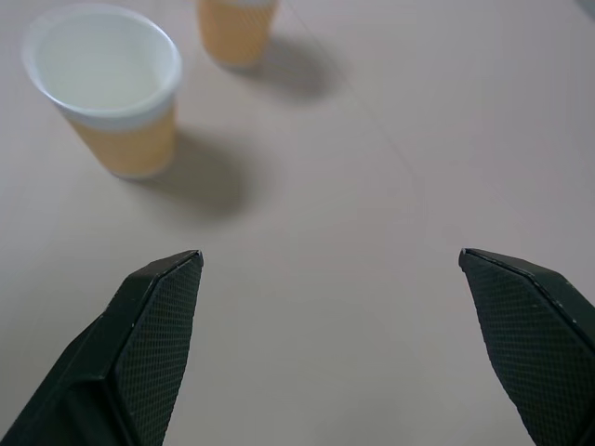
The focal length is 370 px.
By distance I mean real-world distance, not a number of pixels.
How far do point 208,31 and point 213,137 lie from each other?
0.280ft

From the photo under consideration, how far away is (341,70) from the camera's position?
0.347 meters

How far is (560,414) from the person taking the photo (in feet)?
0.214

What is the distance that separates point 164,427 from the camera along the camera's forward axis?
0.073 m

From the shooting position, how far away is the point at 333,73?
0.342 meters

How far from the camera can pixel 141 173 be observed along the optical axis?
247 mm

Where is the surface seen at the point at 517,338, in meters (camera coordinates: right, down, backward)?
(0.048, 0.025, -0.077)

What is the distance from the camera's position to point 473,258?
0.097 m

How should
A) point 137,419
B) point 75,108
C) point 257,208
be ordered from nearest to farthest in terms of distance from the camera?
point 137,419 < point 75,108 < point 257,208

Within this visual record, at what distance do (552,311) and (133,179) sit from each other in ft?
0.833

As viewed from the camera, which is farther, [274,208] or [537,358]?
[274,208]

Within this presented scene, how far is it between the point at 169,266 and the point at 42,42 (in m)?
0.179

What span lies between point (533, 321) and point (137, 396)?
7.6cm

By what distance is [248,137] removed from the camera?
295 mm

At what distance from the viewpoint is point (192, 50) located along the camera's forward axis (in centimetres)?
31.3

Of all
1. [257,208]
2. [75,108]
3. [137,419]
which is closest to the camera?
[137,419]

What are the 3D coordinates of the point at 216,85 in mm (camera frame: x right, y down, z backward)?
(-64, -115, -306)

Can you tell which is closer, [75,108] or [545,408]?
[545,408]

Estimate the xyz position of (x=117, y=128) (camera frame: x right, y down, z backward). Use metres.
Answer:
(-0.093, -0.050, -0.194)

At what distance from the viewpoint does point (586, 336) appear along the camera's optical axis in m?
0.061

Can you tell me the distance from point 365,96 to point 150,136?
212 millimetres

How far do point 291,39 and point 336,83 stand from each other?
0.060 metres

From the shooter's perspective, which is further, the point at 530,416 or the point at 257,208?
the point at 257,208
